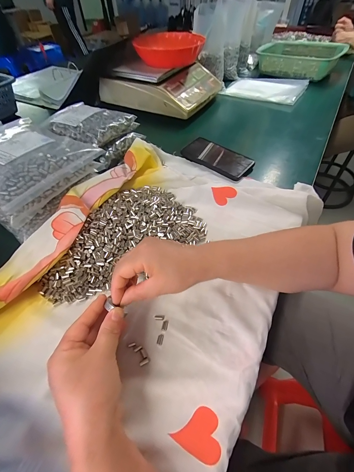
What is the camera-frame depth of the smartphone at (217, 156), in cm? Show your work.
Edges: (186, 145), (249, 173)
True span across the line of sight ≈ 15.8 cm
Span in pixels = √((249 − 186)² + (173 − 145)²) = 69 px
Focal length ≈ 220 px
Distance from the camera = focal length × true span / span in pixels = 220 × 15.8 / 69 = 50.4 cm
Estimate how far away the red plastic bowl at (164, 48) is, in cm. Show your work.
Edges: (132, 43), (204, 43)
True span across the line of sight ≈ 21.9 cm
Span in pixels = 204 − 132 = 72 px
Distance from the camera = focal length × true span / span in pixels = 220 × 21.9 / 72 = 66.9 cm
